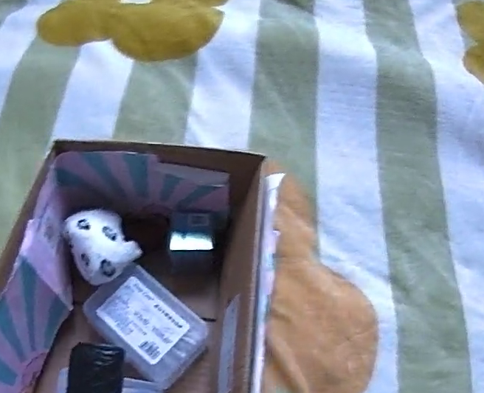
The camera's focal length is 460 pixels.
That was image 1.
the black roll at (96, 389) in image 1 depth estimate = 28.8 cm
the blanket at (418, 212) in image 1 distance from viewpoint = 43.1 cm
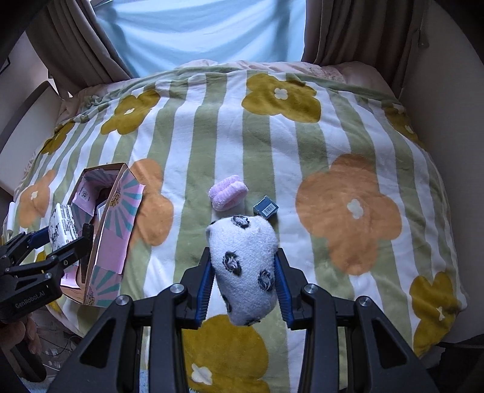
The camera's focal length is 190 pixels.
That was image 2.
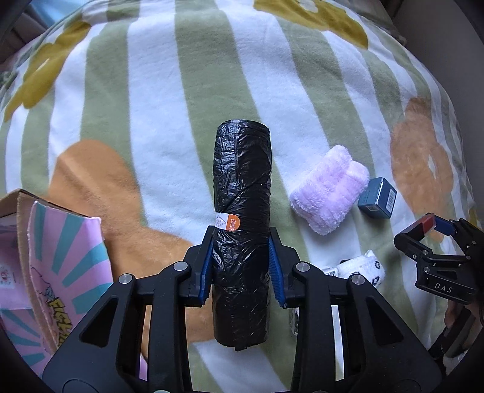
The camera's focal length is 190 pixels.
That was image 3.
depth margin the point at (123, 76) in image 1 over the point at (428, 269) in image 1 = 10.0 cm
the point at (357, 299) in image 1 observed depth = 38.3 cm
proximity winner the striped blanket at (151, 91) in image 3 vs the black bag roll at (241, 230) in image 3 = the black bag roll
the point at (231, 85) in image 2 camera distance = 54.8 cm
